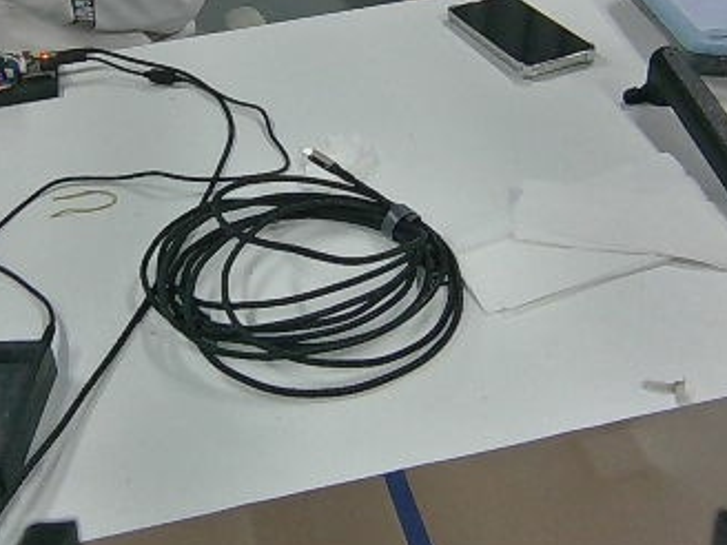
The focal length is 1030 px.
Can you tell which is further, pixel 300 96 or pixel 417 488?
pixel 300 96

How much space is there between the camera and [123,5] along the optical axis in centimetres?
126.6

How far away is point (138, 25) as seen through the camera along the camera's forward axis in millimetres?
1293

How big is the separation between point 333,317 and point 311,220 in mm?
120

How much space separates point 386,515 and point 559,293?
27.4 centimetres

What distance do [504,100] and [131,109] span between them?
347 mm

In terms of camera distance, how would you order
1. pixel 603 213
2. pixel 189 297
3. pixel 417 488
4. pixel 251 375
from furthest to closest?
pixel 603 213, pixel 189 297, pixel 251 375, pixel 417 488

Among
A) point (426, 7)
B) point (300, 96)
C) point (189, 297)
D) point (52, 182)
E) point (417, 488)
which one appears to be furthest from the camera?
point (426, 7)

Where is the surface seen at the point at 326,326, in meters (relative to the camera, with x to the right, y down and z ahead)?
(-0.025, 0.036, 0.696)

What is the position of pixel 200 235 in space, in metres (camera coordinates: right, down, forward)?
(-0.124, -0.028, 0.781)

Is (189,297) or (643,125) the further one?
(643,125)

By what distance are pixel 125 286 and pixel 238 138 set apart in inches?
8.16

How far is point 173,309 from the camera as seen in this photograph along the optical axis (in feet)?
2.359

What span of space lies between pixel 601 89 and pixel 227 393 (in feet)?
1.521

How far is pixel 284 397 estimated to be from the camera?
65.8cm

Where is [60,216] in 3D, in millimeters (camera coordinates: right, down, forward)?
(-247, -46, 831)

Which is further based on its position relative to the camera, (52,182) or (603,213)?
(52,182)

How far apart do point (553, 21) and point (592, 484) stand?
631mm

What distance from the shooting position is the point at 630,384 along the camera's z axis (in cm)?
65.0

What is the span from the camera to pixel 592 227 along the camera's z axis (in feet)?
2.523

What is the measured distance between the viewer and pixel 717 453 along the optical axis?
0.509 meters

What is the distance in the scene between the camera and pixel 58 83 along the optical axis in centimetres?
99.7

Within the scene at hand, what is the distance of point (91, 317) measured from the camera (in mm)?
729
